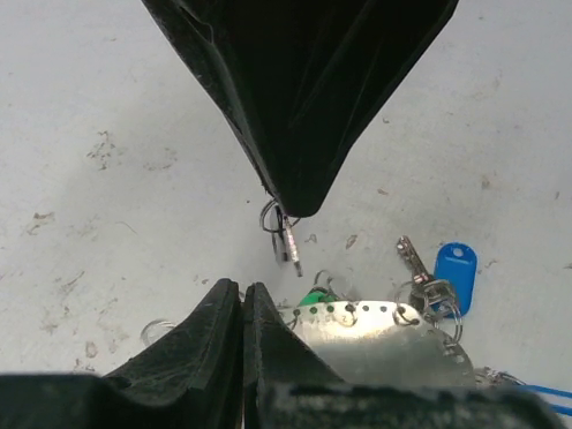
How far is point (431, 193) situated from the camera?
325 millimetres

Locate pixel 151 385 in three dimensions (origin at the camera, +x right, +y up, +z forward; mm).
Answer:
(-20, -25, 71)

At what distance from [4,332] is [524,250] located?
1.029 ft

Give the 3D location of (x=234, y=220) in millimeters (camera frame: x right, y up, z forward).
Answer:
(-34, -4, 322)

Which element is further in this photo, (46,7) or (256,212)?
(46,7)

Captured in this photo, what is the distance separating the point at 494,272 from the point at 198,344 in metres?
0.242

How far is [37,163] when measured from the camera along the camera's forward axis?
0.361m

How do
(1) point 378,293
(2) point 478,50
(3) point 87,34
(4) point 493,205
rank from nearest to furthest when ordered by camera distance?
(1) point 378,293 → (4) point 493,205 → (2) point 478,50 → (3) point 87,34

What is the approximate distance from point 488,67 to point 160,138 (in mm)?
250

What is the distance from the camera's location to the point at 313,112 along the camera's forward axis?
0.454ft

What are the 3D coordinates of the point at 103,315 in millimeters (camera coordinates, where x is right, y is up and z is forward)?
(-109, -60, 291)

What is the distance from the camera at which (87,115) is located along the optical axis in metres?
0.385

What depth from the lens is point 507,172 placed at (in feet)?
1.085

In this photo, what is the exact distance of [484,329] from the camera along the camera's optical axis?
0.900 feet

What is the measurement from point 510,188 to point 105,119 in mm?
293

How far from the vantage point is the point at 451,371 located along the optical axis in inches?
10.24

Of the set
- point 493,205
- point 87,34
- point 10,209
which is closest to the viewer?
point 493,205

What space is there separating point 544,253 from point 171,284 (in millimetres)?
222

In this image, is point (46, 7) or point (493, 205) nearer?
point (493, 205)

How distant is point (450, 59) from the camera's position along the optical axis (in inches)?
15.44

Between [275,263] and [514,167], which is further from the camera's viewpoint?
[514,167]

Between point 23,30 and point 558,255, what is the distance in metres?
0.472

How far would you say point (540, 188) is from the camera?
32.3 centimetres
